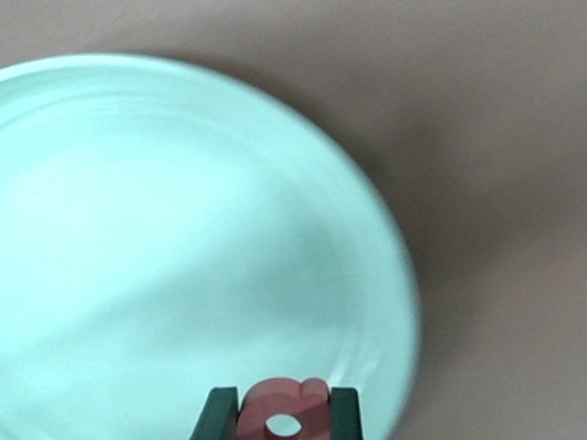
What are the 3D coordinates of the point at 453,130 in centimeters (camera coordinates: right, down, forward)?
(5.7, -3.2, 20.4)

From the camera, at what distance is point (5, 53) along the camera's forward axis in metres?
0.200

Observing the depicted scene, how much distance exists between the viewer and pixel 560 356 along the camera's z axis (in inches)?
9.29

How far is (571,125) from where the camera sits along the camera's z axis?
202 mm

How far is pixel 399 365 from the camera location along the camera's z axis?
0.207 metres

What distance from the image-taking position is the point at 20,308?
0.227 metres

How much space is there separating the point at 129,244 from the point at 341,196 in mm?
82

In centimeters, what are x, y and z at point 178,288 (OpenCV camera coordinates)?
(-4.3, 2.6, 22.4)

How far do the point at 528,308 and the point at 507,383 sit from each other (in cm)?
3.6

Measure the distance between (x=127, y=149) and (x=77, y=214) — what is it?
32 millimetres

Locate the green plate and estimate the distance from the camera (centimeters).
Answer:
(11, 284), 22.4 centimeters

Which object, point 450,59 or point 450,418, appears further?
point 450,418

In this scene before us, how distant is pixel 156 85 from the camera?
0.599 feet

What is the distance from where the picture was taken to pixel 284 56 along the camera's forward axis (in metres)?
0.197

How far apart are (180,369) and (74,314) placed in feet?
0.151

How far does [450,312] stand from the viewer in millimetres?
230

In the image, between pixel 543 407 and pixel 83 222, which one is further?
pixel 543 407

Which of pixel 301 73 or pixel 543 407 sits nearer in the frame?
pixel 301 73
